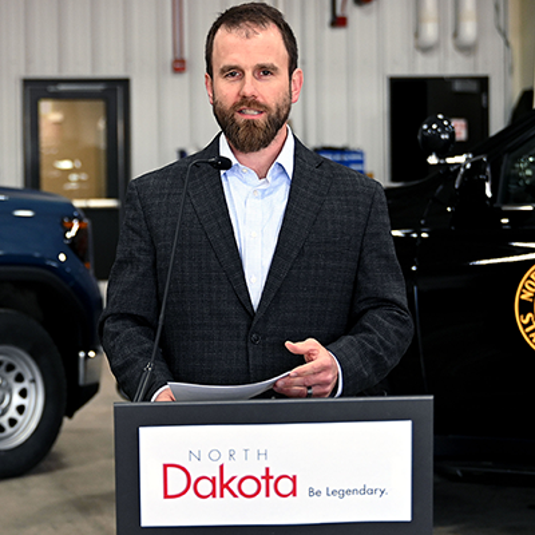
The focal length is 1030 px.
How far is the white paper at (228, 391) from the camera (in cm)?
162.3
